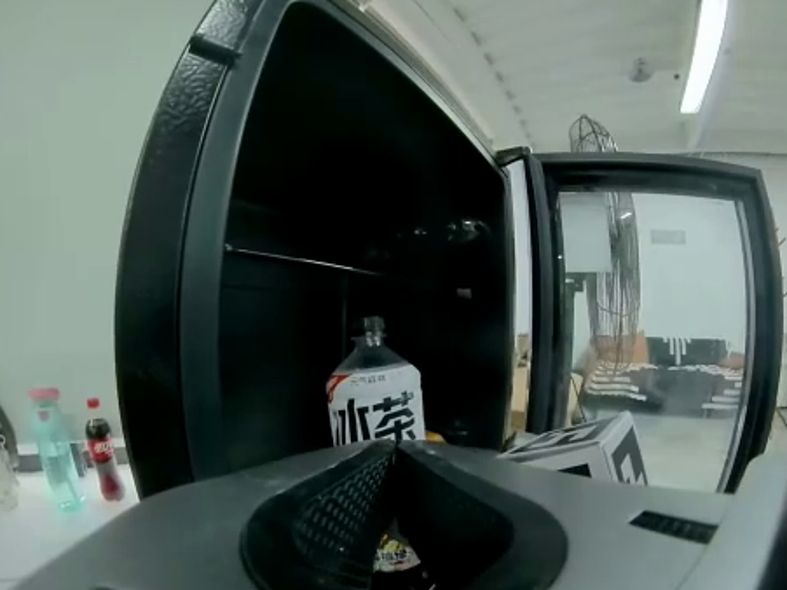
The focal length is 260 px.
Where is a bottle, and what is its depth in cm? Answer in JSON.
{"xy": [372, 390], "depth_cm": 19.6}
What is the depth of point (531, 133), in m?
2.575
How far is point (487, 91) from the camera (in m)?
1.858
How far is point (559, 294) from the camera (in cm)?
31.2
